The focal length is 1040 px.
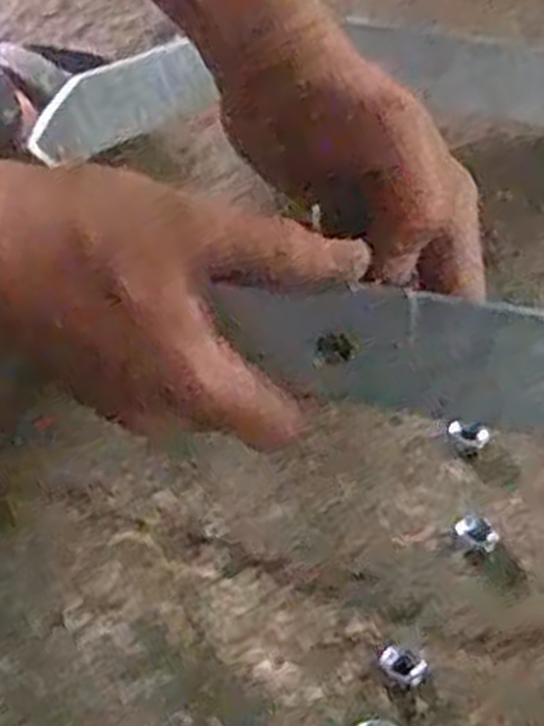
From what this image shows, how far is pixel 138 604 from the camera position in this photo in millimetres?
475

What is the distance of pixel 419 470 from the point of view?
527 millimetres

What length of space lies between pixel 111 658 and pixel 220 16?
0.272m

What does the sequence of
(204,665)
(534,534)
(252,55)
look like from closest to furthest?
(252,55) < (204,665) < (534,534)

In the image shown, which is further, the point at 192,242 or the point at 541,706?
the point at 541,706

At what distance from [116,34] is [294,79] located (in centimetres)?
41.0

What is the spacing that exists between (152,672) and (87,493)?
100mm

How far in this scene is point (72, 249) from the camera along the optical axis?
0.333m

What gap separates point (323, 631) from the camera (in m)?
0.470

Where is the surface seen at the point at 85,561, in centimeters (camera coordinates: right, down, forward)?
(-8.8, 9.4, 48.7)

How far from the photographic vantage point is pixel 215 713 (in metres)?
0.442

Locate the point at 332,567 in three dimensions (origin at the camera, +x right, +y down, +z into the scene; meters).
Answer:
(0.029, 0.098, 0.495)

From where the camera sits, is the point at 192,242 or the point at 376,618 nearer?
the point at 192,242

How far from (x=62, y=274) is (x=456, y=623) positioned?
25.8 cm

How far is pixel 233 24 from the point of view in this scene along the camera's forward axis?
38.8 cm

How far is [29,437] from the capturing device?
1.721 feet

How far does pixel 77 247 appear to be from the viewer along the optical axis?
0.334m

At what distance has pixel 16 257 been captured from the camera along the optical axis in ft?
1.080

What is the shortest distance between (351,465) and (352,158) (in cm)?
19.2

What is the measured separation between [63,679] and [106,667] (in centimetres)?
1.9

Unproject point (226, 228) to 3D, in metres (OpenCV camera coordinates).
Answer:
(-0.015, -0.045, 0.353)

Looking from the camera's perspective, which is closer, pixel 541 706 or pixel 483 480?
pixel 541 706

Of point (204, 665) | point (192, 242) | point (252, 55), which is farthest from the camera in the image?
point (204, 665)
